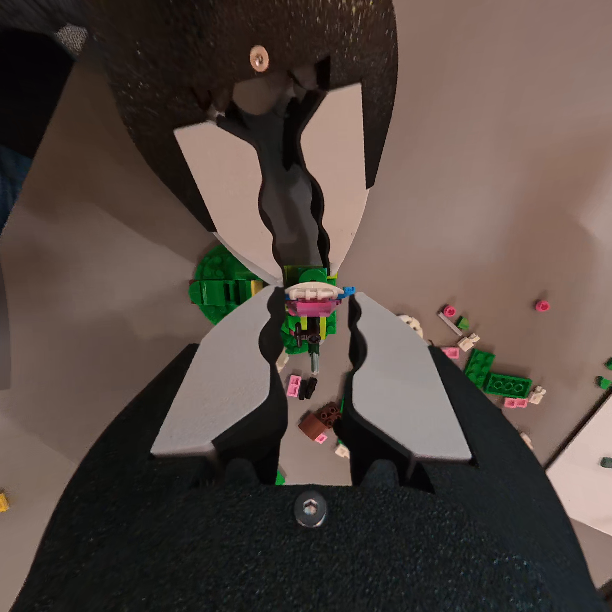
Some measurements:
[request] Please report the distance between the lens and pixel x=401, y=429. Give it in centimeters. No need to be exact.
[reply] Around 7 cm.
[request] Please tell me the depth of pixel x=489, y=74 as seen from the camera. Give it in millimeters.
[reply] It's 167 mm away.
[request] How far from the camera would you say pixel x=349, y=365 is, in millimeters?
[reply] It's roughly 208 mm from the lens.
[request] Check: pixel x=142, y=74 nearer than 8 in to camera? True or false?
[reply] true
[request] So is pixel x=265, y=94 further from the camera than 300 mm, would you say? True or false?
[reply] false
